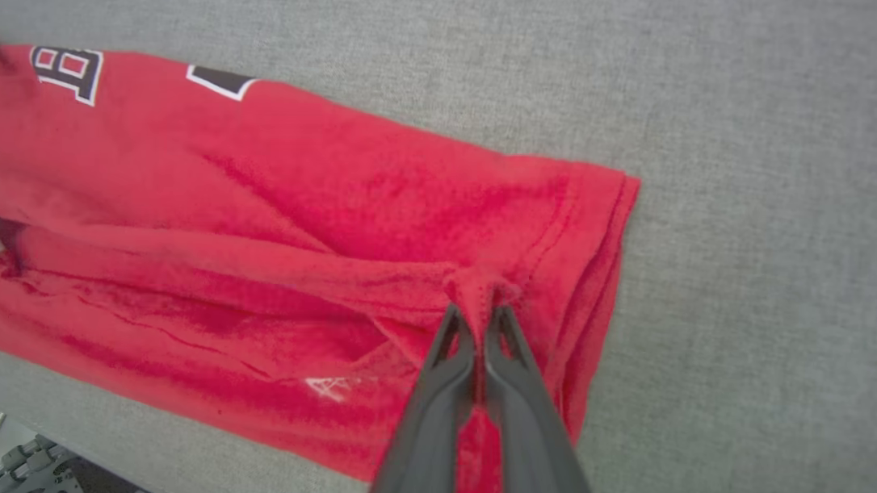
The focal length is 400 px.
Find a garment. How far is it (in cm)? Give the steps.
Location: (231, 235)
Edges: (219, 427), (306, 92)
Size in the image = sqrt((306 - 219)^2 + (427 - 92)^2) = 346 px
Real size: about 13.5 cm
Distance = focal length * real size / size in the image = 400 * 13.5 / 346 = 15.6 cm
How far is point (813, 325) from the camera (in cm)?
12.4
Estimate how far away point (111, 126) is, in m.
0.17
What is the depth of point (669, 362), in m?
0.13
